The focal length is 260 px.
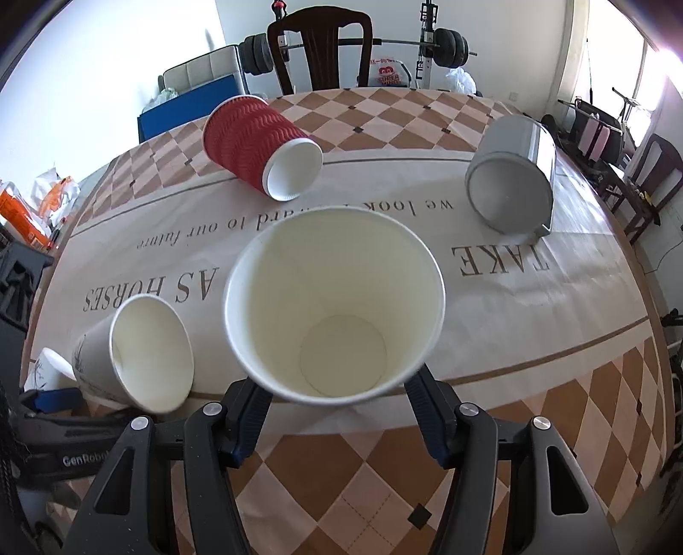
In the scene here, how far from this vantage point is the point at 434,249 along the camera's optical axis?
7.74 inches

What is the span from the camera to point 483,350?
0.156m

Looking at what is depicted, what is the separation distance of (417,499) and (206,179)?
36.8 centimetres

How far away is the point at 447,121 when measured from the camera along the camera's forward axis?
308 millimetres

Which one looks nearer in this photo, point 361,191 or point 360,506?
point 360,506

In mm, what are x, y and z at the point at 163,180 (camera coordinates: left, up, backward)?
(252, 157, -290)

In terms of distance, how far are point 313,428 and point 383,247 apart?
0.367ft

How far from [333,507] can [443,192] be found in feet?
0.887

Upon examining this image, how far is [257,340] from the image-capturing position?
0.312ft

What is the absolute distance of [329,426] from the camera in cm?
14.1

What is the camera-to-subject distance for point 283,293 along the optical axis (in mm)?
116

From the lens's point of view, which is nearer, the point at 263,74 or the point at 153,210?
the point at 153,210

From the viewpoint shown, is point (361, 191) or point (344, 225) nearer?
point (344, 225)

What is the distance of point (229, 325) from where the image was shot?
8.1 cm

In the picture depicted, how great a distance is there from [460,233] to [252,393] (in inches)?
7.80

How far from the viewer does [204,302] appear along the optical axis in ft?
0.620

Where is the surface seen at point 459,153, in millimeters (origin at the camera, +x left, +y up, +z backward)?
(-146, 164, -263)

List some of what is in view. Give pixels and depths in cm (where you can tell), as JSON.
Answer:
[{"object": "table", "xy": [569, 398]}, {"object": "red ribbed cup", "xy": [256, 147], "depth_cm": 18.7}, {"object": "grey cup", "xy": [510, 175], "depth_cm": 15.5}, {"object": "white paper cup", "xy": [335, 308]}, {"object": "barbell rack", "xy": [427, 43]}, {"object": "dark chair", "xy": [320, 47]}]
